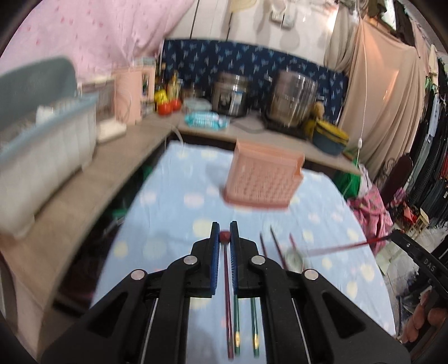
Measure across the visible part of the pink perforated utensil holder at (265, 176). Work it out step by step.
True span ≈ 15.6 cm
Edges: (258, 207), (271, 146)
Span in the image = √((271 − 258)² + (207 − 146)²) = 62 px
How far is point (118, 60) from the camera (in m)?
0.593
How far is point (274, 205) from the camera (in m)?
0.441
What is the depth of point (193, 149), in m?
0.613
